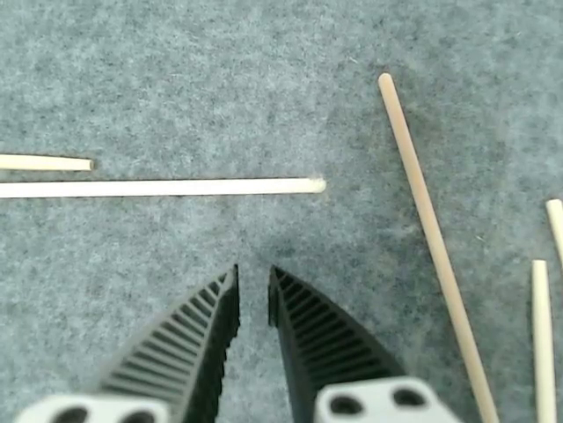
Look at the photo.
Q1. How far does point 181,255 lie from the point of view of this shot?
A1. 179mm

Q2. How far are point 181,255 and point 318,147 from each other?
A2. 80mm

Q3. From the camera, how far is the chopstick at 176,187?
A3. 181mm

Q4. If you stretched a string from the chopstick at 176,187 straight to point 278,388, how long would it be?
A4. 100mm

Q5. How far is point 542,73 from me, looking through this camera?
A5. 188mm

